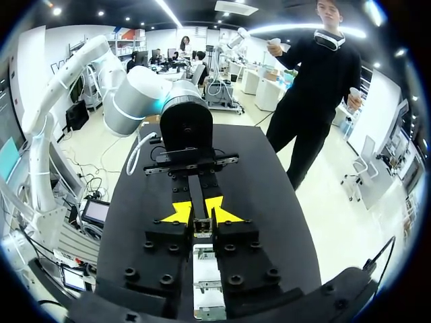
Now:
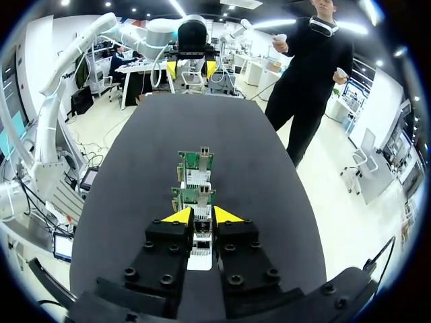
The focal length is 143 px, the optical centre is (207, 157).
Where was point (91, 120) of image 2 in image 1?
[87, 136]
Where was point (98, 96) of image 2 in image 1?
[93, 110]
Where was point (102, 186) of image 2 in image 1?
[112, 247]
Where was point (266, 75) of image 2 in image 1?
[263, 84]
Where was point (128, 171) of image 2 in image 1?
[136, 233]
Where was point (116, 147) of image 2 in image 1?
[117, 201]
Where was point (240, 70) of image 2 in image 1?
[236, 78]
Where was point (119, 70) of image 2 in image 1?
hidden
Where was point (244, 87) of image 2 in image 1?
[241, 96]
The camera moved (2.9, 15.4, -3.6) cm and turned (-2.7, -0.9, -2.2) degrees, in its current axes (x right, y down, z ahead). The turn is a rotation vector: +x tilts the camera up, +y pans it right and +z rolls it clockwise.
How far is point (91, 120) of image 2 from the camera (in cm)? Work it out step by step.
Match in image 1: (87, 136)
Lens distortion: too large to triangulate
Depth by eye ≈ 190.4 cm
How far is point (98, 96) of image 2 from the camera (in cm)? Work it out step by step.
Match in image 1: (93, 110)
Lens distortion: too large to triangulate
Depth by eye ≈ 263.2 cm
